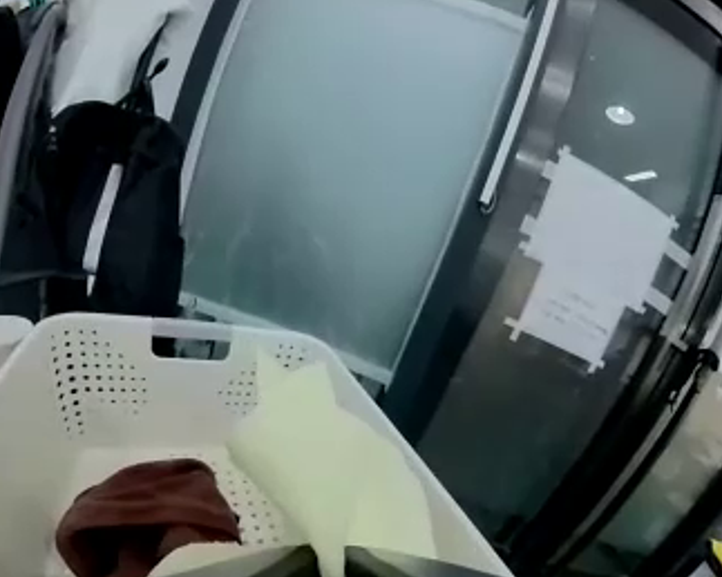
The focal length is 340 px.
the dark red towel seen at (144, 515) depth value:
16 centimeters
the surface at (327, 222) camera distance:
104 centimeters
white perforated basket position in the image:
(43, 385)
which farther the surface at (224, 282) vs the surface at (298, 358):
The surface at (224, 282)
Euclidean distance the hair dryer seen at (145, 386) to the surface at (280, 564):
Hair dryer not found
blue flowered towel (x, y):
Blue flowered towel not visible
